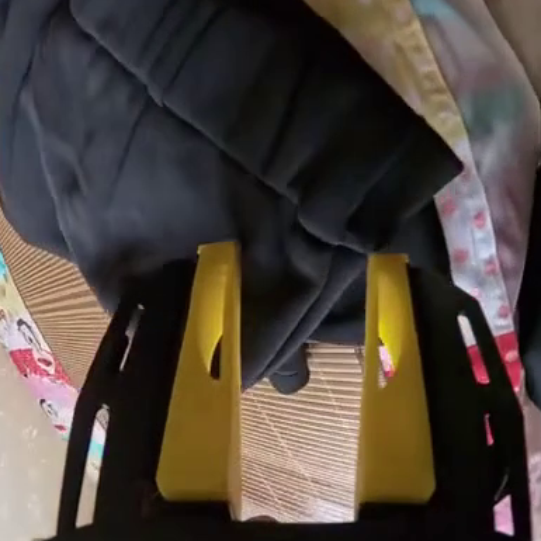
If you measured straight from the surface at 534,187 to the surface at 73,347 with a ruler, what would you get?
approx. 0.826 m

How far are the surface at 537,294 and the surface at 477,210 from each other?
approx. 0.083 m

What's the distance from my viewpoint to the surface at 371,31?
approx. 0.182 m

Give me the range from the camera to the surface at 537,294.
approx. 0.230 m

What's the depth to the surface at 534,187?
approx. 0.257 m

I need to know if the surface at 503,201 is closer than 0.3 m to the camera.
yes

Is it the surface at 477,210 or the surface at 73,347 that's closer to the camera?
the surface at 477,210

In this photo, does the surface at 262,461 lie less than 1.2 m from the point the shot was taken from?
yes

